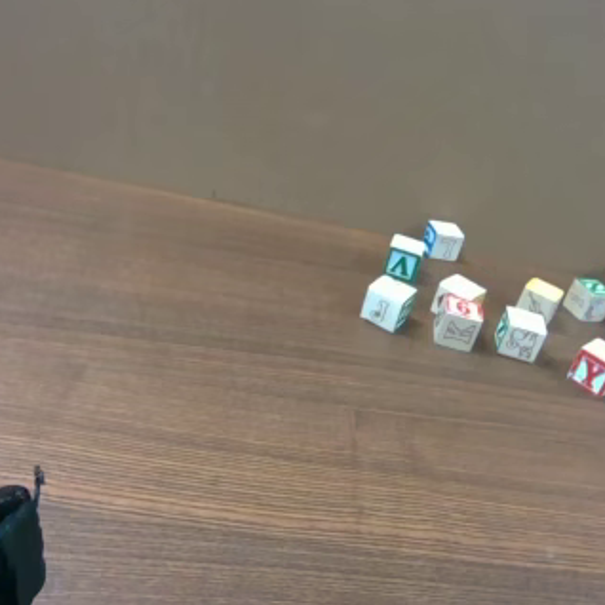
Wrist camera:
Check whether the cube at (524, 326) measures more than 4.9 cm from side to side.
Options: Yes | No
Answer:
No
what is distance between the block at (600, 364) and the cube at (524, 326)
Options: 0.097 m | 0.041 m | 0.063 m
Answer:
0.063 m
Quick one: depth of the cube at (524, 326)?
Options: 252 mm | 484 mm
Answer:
484 mm
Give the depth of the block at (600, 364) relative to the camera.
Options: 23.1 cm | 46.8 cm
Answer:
46.8 cm
